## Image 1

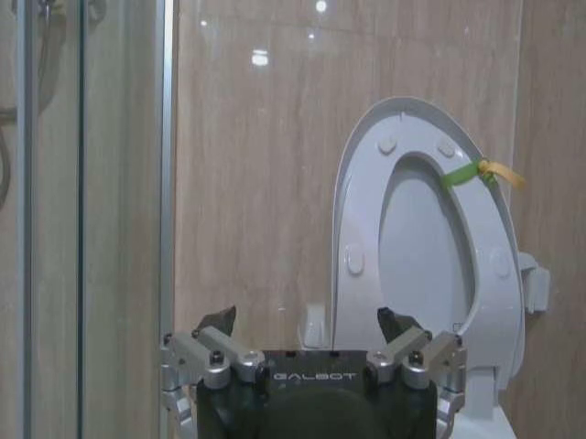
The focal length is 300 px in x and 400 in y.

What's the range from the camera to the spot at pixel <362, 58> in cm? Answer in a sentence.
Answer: The depth of the spot at pixel <362, 58> is 90.6 cm.
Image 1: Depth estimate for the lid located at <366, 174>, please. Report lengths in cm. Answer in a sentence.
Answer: The distance from the camera to the lid located at <366, 174> comes out to 61.6 cm.
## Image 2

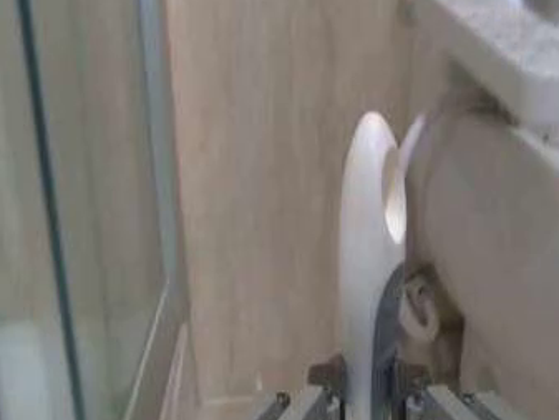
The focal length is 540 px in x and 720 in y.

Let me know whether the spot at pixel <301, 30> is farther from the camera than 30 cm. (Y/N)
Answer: Y.
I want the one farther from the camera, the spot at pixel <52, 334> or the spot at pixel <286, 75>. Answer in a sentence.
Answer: As for the spot at pixel <52, 334> and the spot at pixel <286, 75>, the farther away is the spot at pixel <286, 75>.
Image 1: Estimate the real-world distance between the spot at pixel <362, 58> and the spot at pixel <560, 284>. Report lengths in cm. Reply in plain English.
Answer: Straight-line distance, the spot at pixel <362, 58> to the spot at pixel <560, 284>: 73.4 cm.
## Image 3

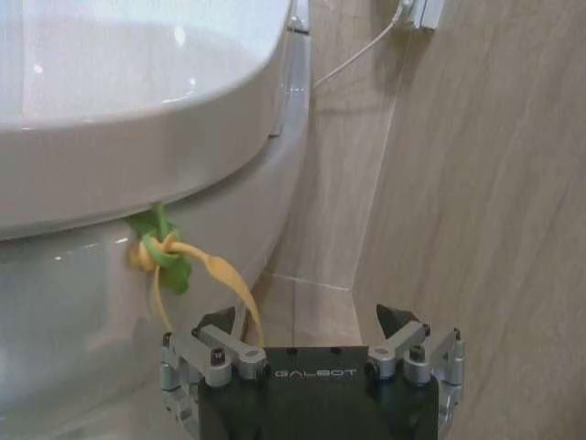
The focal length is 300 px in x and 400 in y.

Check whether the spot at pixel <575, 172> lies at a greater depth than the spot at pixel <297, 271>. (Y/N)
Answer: N.
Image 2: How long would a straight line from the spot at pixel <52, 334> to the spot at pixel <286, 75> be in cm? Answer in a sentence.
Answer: The Euclidean distance from the spot at pixel <52, 334> to the spot at pixel <286, 75> measures 40.3 cm.
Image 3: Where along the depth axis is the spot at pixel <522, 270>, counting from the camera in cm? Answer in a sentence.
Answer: As far as I can tell, the spot at pixel <522, 270> is 31.5 cm from the camera.
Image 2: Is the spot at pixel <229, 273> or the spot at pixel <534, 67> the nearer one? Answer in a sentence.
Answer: Comparing how far the spot at pixel <229, 273> and the spot at pixel <534, 67> are from the camera, the nearer is the spot at pixel <534, 67>.
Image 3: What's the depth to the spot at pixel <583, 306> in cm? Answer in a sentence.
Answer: The distance from the camera to the spot at pixel <583, 306> is 24.9 cm.
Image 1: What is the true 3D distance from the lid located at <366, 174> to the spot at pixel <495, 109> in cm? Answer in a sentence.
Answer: As the crow flies, the lid located at <366, 174> to the spot at pixel <495, 109> is 64.7 cm.
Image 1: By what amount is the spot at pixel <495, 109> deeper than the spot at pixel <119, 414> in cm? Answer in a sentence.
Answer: Along the optical axis, the spot at pixel <495, 109> is offset behind the spot at pixel <119, 414> by 28.0 cm.
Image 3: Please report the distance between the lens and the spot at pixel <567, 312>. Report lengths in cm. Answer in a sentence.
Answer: The spot at pixel <567, 312> sits 26.1 cm from the camera.
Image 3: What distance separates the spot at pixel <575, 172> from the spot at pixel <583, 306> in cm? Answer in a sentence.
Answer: The vector from the spot at pixel <575, 172> to the spot at pixel <583, 306> has a length of 9.4 cm.
